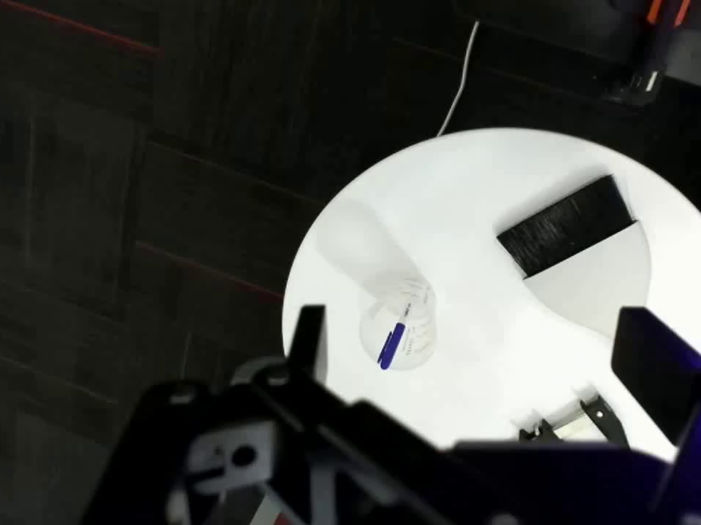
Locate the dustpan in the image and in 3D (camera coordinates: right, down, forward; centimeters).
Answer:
(597, 273), at (30.3, 1.3, 64.8)

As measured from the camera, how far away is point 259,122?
135.8cm

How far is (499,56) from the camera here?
1.216 m

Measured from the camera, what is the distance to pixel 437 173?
0.654 metres

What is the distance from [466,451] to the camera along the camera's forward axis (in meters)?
0.096

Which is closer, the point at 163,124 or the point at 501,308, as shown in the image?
the point at 501,308

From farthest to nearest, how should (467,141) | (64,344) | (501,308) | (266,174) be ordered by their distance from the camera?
(64,344)
(266,174)
(501,308)
(467,141)

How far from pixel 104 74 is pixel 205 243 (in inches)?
19.84

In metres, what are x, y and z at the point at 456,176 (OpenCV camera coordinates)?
(0.129, -0.106, 0.650)

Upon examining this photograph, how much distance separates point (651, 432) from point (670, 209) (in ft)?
1.005

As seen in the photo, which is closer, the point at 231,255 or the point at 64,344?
the point at 231,255

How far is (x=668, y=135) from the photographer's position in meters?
1.192

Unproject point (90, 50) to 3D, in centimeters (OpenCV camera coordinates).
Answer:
(-66.4, -54.3, 139.8)

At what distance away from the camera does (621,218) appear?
0.622m

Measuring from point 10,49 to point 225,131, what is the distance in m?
0.620

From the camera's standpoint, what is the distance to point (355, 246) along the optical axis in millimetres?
705

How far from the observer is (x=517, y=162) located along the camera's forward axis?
63.1cm

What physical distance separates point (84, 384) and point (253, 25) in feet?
4.199
